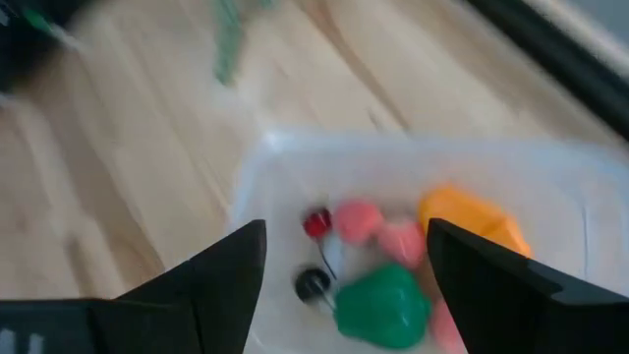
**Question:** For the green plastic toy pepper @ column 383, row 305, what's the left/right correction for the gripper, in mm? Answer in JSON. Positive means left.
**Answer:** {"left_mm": -24}

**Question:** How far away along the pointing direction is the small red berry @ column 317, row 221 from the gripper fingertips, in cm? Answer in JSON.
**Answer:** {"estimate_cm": 10}

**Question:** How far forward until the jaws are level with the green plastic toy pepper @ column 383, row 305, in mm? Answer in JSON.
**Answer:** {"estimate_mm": 44}

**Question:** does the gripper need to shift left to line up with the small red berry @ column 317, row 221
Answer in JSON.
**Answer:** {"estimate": true}

